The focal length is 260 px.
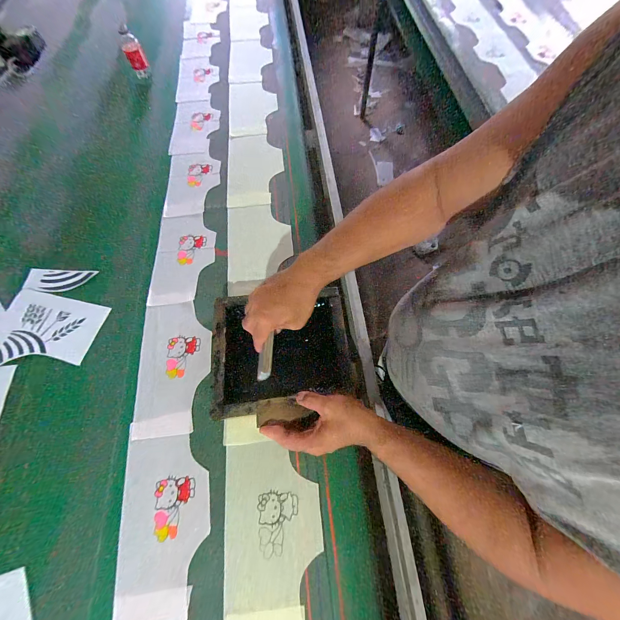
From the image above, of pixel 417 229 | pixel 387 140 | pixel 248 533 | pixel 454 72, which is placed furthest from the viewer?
pixel 387 140

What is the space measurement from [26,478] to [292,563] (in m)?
0.490

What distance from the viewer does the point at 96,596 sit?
1.427 feet

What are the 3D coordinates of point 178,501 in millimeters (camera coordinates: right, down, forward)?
(-217, 315, 433)

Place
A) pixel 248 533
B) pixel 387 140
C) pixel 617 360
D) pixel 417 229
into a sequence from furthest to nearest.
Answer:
pixel 387 140
pixel 248 533
pixel 417 229
pixel 617 360

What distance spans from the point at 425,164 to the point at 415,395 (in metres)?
0.318

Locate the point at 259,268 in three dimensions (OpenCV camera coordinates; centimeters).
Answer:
(-11.6, -9.5, 61.3)

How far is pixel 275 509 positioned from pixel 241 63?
1.327 m

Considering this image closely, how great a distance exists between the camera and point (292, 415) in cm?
41.5

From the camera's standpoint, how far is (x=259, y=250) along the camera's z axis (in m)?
0.632

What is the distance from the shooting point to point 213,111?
0.852 m

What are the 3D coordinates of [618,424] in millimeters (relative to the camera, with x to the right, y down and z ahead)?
(204, 76, 174)

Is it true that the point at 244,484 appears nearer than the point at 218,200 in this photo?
Yes

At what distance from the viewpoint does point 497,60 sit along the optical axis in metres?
0.986

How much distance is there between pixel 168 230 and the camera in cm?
64.2

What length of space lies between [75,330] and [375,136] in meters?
2.512

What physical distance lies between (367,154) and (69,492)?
265.4 cm

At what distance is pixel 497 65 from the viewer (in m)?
0.980

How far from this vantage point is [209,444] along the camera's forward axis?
0.460 m

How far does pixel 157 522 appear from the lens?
423 millimetres

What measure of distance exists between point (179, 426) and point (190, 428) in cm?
2.0

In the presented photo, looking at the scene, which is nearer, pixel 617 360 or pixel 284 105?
pixel 617 360

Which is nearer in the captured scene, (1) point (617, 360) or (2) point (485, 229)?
(1) point (617, 360)
